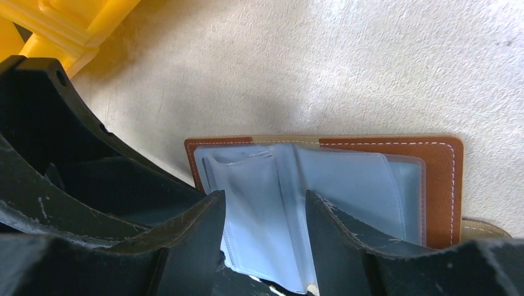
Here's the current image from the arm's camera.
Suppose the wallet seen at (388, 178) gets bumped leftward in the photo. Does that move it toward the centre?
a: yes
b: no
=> a
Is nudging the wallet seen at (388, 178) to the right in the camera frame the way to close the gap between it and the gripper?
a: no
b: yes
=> a
